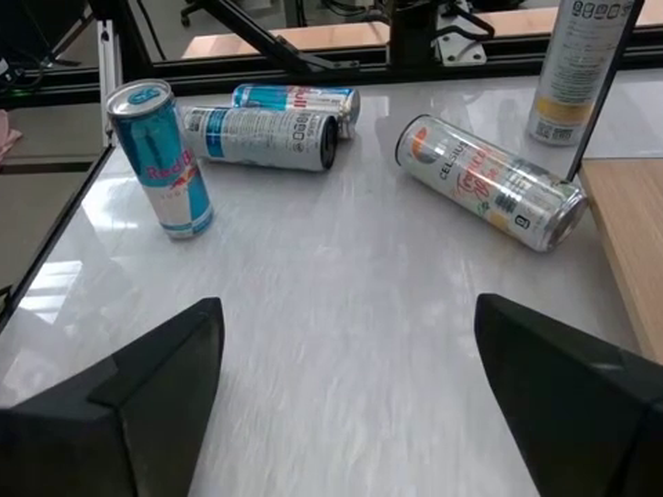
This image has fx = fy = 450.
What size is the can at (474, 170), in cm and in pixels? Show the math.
Actual size: about 16.0 cm
Edge pixels: (404, 129), (572, 228)
Size in pixels = sqrt((572 - 404)^2 + (228 - 129)^2) = 195 px
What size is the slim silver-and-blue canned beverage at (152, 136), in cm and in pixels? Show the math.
Actual size: about 13.8 cm
Edge pixels: (133, 83), (188, 236)
Size in pixels = sqrt((188 - 133)^2 + (236 - 83)^2) = 163 px
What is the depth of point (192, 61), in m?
0.62
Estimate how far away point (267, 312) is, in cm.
35.6
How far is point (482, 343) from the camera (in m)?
0.10
